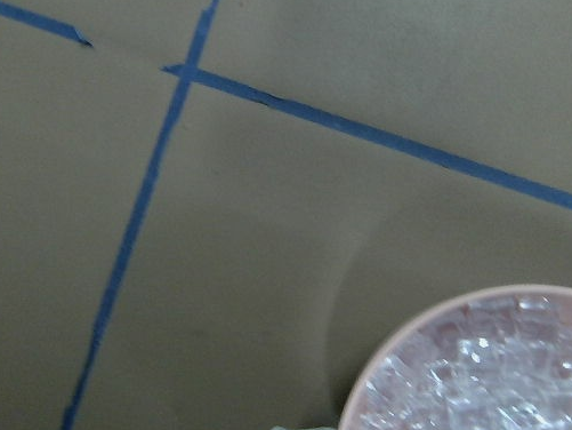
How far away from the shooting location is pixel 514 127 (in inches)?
14.50

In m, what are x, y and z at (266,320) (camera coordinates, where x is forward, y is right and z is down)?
(0.373, -0.014, 0.075)

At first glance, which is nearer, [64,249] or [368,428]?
[368,428]

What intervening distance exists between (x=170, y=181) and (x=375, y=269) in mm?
157

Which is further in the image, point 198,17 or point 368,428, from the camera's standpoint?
point 198,17

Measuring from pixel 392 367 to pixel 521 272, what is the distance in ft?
0.39

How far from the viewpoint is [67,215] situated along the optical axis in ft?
1.24

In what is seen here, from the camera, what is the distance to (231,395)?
1.224 feet

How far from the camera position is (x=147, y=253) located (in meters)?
0.38

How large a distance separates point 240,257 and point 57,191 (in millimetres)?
143

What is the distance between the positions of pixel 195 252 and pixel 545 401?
0.23 metres

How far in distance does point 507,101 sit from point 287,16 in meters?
0.16

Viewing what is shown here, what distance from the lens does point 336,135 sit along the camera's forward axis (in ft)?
1.22

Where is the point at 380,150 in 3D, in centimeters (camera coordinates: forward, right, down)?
(37.1, 6.6, -4.5)

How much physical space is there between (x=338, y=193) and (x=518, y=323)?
138mm

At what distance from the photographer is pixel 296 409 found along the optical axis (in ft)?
1.22

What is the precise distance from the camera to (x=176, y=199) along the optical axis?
376mm

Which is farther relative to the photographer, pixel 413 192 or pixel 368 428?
pixel 413 192

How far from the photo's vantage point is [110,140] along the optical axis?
378 mm

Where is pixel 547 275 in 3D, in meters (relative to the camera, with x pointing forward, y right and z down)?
(0.367, 0.177, 0.041)

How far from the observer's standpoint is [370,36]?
372 millimetres
